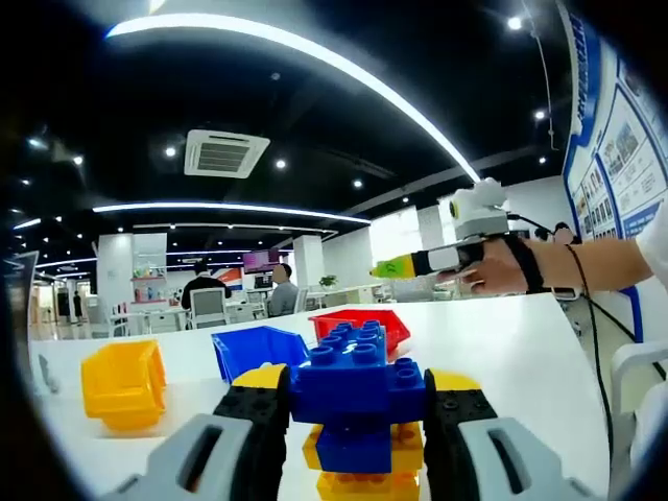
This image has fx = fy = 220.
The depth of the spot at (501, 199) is 21.9 centimeters.
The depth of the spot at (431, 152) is 320.2 centimeters.
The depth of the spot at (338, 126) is 241.9 centimeters.
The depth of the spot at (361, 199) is 493.9 centimeters.
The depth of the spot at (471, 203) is 23.0 centimeters.
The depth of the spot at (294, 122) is 216.1 centimeters.
